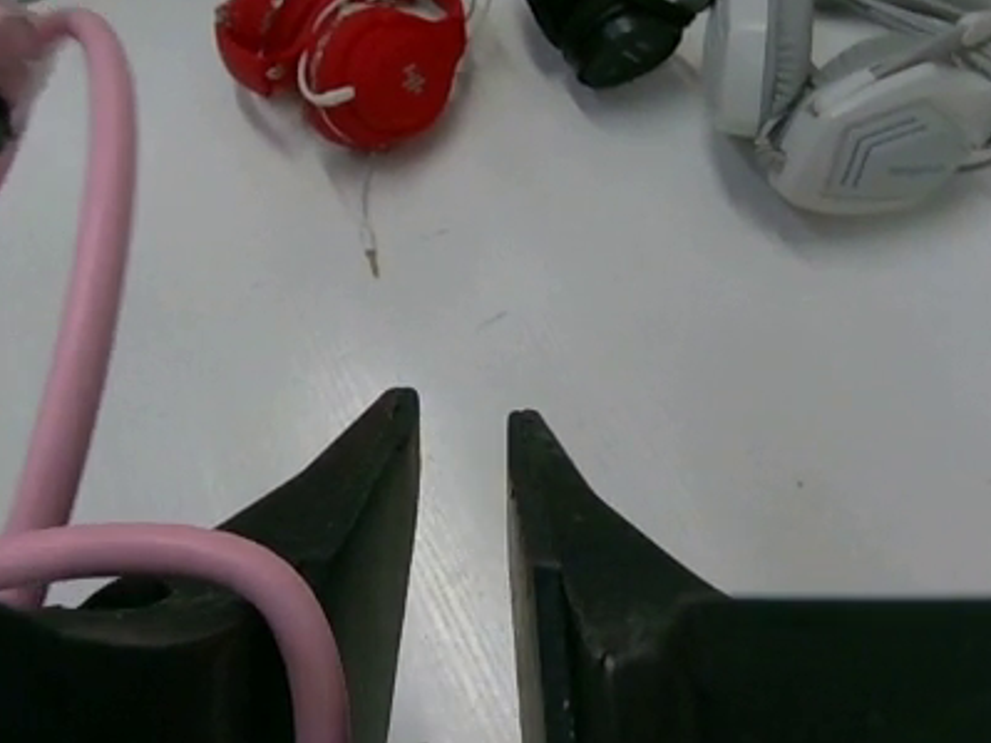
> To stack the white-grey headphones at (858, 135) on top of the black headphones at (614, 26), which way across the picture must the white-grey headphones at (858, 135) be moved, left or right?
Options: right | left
left
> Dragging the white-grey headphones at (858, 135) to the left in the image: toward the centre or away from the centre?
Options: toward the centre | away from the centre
toward the centre
